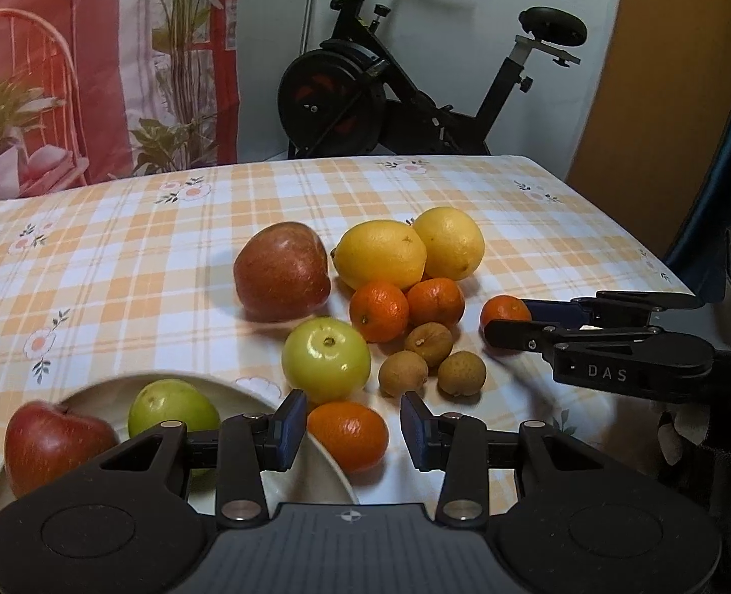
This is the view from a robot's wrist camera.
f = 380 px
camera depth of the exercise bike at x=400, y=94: 112.6 centimetres
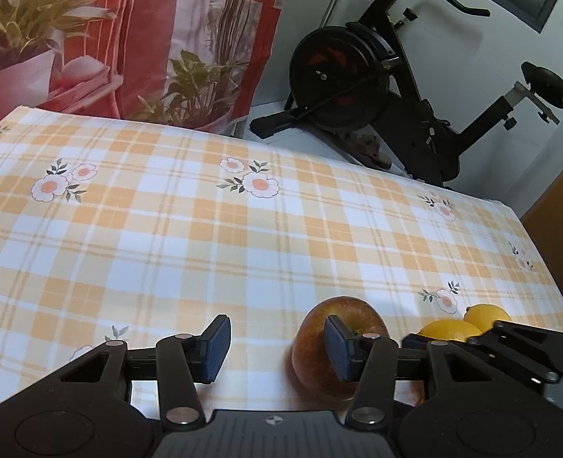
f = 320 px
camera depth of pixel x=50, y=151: 26.6 centimetres
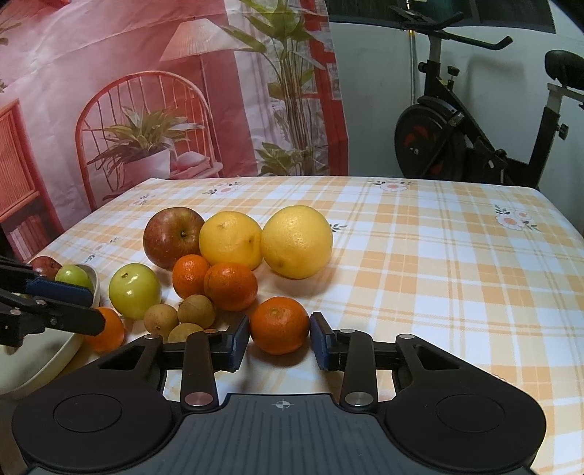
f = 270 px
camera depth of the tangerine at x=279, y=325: 13.8 centimetres
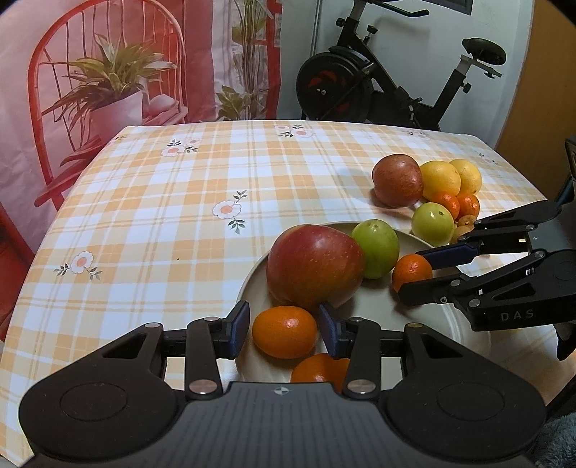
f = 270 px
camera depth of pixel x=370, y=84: 113.0 centimetres
